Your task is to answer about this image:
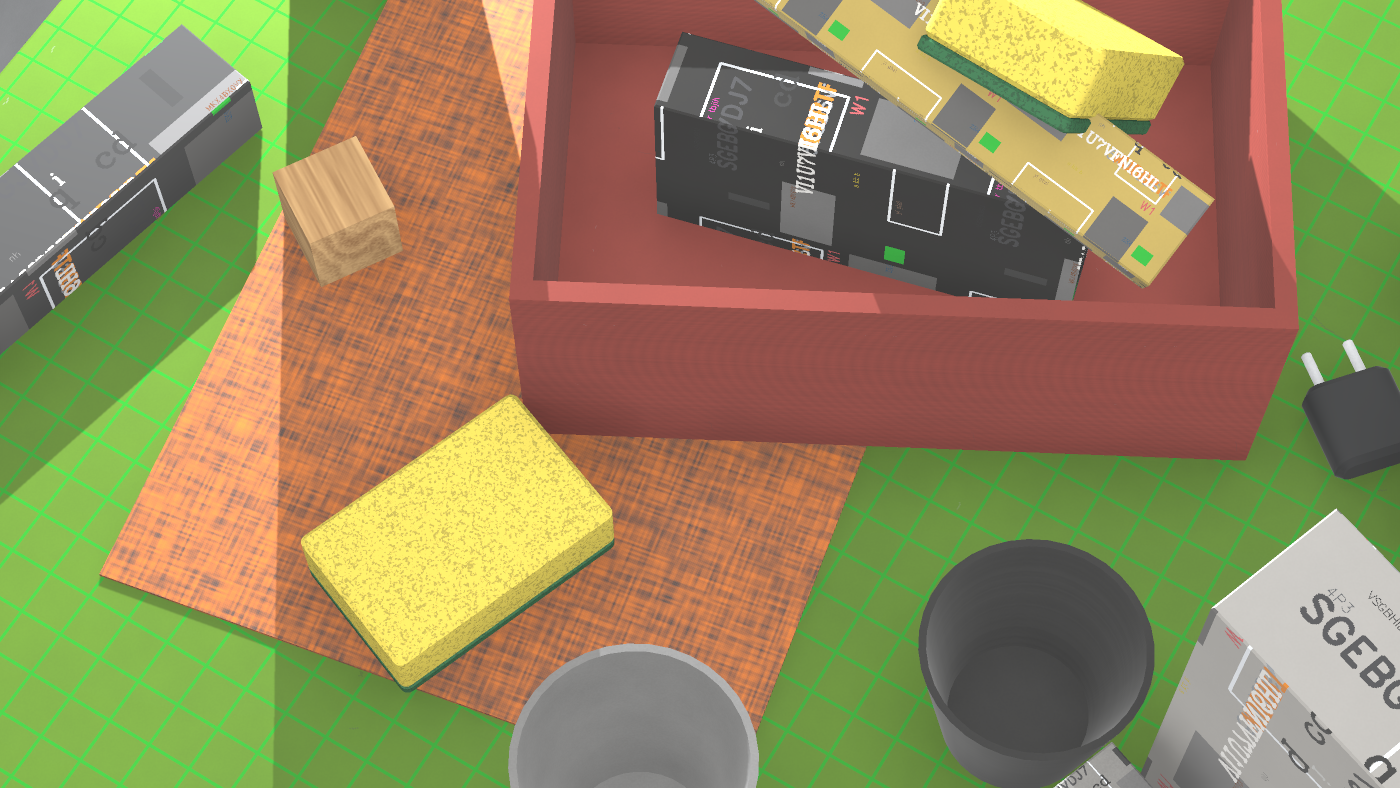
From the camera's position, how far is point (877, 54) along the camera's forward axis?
43.55 inches

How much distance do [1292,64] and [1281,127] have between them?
6.53 inches

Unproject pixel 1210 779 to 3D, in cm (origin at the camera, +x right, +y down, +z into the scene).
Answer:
(18.8, 14.2, 105.5)

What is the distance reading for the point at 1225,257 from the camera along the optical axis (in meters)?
1.214

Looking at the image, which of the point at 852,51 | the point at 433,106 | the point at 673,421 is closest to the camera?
the point at 852,51

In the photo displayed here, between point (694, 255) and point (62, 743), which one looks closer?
point (62, 743)

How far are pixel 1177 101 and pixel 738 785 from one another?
397 mm

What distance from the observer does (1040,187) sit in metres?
1.102

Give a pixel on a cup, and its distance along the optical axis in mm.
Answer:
(1033, 660), 1155 mm

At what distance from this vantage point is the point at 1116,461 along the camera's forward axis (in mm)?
1197

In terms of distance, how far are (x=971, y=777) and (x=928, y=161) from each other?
24.6cm

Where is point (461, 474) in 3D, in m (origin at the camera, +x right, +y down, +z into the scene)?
(-0.096, 0.032, 1.156)

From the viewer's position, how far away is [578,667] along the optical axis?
104.9cm

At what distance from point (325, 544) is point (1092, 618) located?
30.4 cm

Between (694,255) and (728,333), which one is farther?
(694,255)

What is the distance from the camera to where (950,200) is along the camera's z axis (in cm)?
115.6

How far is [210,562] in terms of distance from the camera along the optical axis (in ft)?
3.860

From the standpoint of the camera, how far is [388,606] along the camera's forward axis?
1.132 metres

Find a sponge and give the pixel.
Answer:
(459, 542)
